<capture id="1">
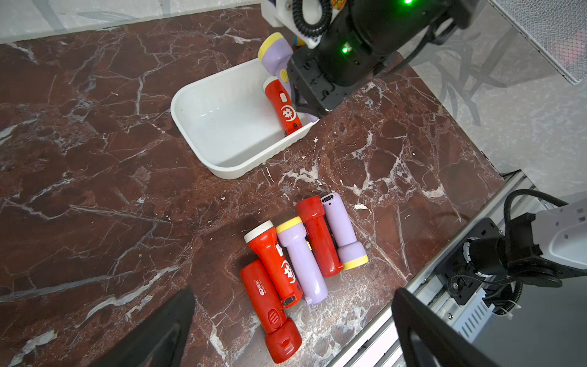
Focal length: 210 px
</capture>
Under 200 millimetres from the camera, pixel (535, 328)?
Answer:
Nope.
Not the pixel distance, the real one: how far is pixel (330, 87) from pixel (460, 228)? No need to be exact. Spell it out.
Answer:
Four hundred thirty-five millimetres.
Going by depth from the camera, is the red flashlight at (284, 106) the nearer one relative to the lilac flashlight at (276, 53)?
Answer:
Nope.
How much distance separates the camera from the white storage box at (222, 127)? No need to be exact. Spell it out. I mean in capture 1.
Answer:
Three hundred ninety-six millimetres.
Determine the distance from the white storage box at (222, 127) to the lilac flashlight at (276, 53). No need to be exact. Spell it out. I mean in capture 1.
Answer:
One hundred seventy millimetres.
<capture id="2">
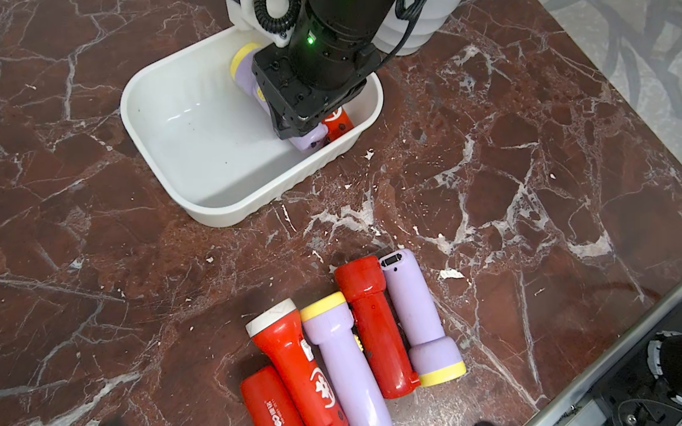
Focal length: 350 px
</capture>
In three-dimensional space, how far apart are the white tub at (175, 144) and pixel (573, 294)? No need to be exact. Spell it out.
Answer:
Four hundred seventy-six millimetres.
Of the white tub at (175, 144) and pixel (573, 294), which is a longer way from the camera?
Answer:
Pixel (573, 294).
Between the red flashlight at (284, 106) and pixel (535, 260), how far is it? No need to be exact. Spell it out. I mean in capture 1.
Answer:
Four hundred fifty-one millimetres.
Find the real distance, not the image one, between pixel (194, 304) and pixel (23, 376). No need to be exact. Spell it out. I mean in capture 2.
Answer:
One hundred fifty millimetres.
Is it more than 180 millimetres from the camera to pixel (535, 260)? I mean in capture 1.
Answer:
Yep.
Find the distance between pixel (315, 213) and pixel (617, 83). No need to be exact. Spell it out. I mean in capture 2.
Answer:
Five hundred seventy-eight millimetres.
